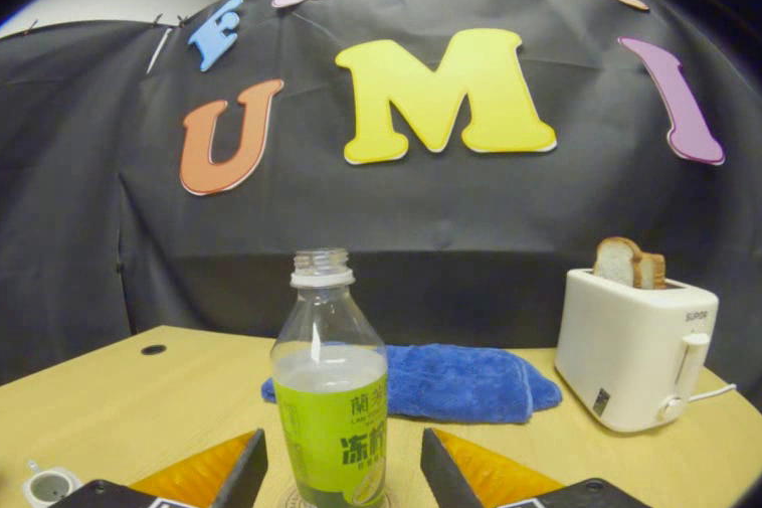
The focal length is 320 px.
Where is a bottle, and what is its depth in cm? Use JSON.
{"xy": [329, 349], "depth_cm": 14.2}
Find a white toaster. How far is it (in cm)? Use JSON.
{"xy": [610, 354], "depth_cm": 24.1}
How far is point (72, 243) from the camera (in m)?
0.777
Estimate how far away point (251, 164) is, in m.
0.662
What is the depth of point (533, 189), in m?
0.404
